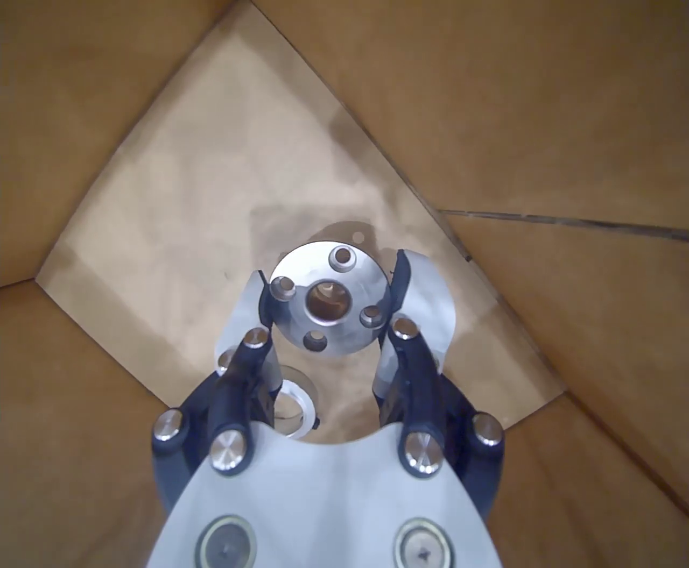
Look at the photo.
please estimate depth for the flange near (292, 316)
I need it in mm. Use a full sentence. The flange near (292, 316) has a depth from the camera of 112 millimeters.
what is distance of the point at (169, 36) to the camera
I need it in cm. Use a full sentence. In this image, the depth of the point at (169, 36) is roughly 9.5 centimeters.
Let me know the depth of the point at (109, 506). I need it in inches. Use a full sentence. The camera is separated from the point at (109, 506) by 4.7 inches.
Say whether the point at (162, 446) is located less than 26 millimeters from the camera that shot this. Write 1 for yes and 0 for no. 0
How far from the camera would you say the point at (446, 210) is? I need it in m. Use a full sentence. From the viewpoint of this photo, the point at (446, 210) is 0.118 meters away.
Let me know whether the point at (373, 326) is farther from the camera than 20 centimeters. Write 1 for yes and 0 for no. 0
